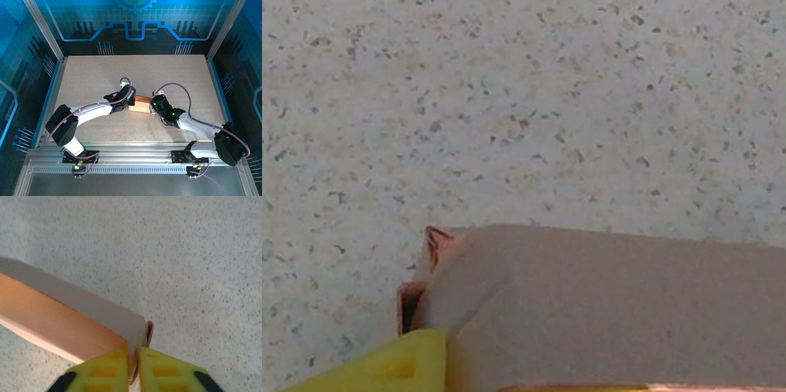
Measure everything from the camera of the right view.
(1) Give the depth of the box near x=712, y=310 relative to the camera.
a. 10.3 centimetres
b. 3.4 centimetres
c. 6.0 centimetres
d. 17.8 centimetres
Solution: a
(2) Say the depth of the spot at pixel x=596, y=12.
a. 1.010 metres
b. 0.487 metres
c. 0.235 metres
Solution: c
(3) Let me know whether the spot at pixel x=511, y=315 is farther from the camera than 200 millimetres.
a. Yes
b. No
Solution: b
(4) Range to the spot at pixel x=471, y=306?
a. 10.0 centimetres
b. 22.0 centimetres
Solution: a
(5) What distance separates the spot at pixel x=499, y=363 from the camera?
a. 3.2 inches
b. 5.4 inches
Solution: a
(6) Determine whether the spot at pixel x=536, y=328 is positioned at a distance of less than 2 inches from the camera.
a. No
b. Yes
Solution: a
